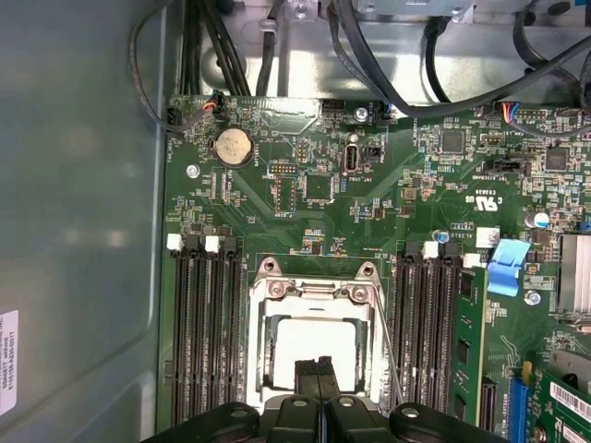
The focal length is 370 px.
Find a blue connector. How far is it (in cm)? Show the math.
Position in the image: (505, 265)
Edge pixels: (498, 293), (513, 240)
Size in pixels = sqrt((513 - 498)^2 + (293 - 240)^2) = 55 px
Physical size ≈ 3.0 cm
Depth = focal length * physical size / size in pixels = 370 * 3.0 / 55 = 20.2 cm
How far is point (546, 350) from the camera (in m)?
0.203
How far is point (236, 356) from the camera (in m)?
0.208
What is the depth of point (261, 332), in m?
0.206
